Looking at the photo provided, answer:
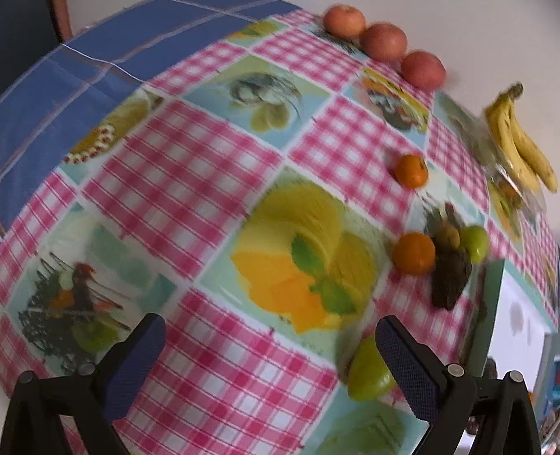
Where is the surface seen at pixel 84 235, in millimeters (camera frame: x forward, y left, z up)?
(143, 141, -4)

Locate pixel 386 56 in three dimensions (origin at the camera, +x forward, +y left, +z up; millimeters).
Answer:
(302, -168, 269)

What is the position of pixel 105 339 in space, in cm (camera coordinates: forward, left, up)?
(12.4, 11.3, -7.2)

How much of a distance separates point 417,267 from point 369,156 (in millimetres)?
116

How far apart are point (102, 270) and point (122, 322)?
0.127 feet

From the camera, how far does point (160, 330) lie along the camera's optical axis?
0.301 ft

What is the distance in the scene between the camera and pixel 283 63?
10.02 inches

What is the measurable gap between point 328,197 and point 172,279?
0.13m

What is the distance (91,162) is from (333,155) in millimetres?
211

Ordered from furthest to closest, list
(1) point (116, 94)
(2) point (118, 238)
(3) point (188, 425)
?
(1) point (116, 94) → (2) point (118, 238) → (3) point (188, 425)

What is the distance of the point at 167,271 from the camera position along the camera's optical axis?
0.15 meters

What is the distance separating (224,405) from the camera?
128 millimetres

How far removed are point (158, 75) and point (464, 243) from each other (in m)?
0.35

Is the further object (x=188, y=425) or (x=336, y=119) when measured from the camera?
(x=336, y=119)

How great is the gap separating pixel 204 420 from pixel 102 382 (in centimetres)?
10.2

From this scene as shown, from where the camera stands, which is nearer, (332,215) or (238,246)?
(238,246)

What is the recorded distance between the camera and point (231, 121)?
20.6 centimetres

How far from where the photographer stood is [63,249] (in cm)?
13.5

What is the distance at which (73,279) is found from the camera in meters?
0.13

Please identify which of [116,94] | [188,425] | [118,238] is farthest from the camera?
[116,94]

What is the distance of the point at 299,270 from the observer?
0.567ft

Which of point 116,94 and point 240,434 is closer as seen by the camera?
point 240,434

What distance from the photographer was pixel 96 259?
0.461 ft
